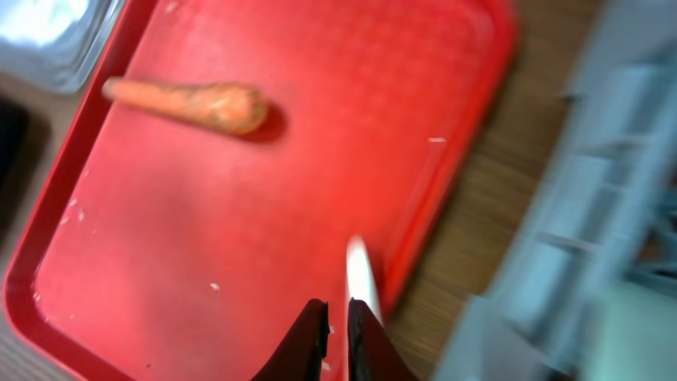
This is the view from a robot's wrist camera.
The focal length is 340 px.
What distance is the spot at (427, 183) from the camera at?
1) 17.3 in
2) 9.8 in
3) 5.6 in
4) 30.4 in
2

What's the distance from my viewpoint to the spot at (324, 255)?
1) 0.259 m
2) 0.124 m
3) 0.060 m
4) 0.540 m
1

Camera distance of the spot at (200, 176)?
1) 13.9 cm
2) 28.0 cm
2

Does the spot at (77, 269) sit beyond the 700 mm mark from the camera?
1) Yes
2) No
2

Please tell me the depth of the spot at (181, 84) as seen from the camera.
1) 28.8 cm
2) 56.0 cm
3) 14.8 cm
1

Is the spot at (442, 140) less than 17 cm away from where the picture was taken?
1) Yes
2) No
2

